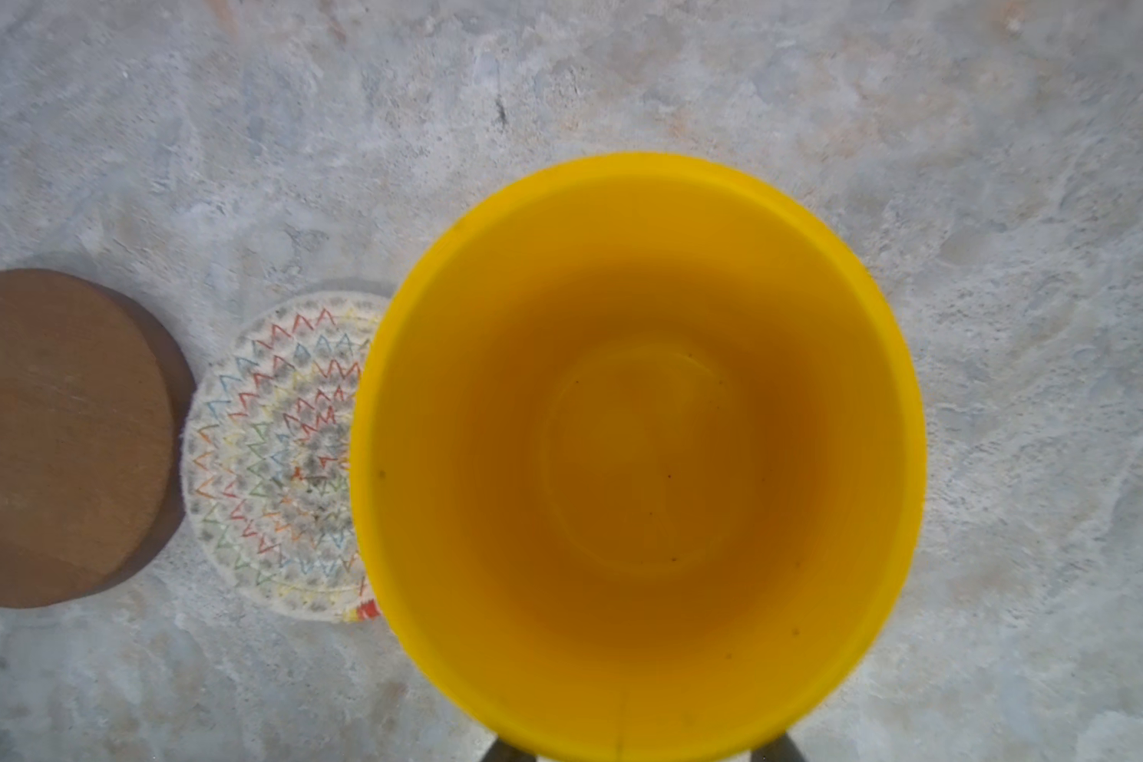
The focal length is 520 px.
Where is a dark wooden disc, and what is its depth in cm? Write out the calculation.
Pixel: (69, 384)
Edge pixels: (68, 275), (68, 598)
Span in pixels = 598 - 275 = 323 px
Actual span ≈ 10.4 cm
Distance from the camera = focal length * actual span / span in pixels = 520 * 10.4 / 323 = 16.7 cm
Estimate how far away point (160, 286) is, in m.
0.187
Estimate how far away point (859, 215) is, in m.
0.175
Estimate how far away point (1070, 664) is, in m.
0.169
